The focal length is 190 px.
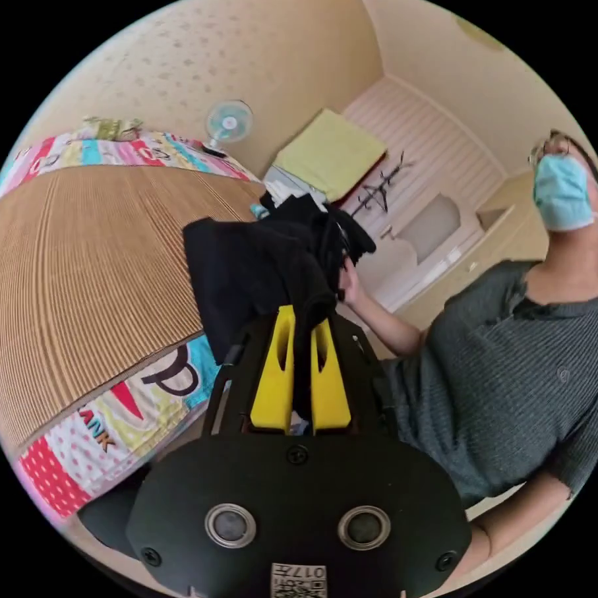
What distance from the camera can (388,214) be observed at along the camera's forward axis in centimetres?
224.6

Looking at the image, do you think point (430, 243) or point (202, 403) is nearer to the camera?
point (202, 403)

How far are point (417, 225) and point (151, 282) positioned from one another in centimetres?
281.8

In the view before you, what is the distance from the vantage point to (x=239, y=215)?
0.79m

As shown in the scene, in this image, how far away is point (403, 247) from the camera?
2.31 meters

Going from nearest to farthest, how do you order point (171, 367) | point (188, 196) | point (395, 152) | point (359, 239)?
point (171, 367)
point (188, 196)
point (359, 239)
point (395, 152)

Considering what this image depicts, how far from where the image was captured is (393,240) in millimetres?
2334

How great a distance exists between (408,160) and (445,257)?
4.771ft

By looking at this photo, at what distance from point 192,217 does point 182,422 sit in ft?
2.06

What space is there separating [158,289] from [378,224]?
264.2cm

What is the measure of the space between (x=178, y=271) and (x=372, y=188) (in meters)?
2.60

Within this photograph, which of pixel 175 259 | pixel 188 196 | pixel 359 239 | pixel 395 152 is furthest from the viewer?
pixel 395 152

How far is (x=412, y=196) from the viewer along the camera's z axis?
203.3cm

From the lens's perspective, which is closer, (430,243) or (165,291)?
(165,291)

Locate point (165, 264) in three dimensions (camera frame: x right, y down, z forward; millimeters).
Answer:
(-335, -90, 396)

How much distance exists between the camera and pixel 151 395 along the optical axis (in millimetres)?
221

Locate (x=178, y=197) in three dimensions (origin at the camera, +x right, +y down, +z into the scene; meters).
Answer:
(-0.482, -0.410, 0.595)

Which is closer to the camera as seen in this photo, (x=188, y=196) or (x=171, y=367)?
(x=171, y=367)

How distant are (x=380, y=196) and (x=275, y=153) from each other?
153.5 centimetres

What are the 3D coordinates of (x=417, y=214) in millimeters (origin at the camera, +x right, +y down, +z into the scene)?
(1586, -1171, 2089)

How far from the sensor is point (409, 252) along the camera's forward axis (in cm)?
231.1

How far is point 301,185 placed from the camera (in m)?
2.13

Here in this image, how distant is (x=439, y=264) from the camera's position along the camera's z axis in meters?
2.20
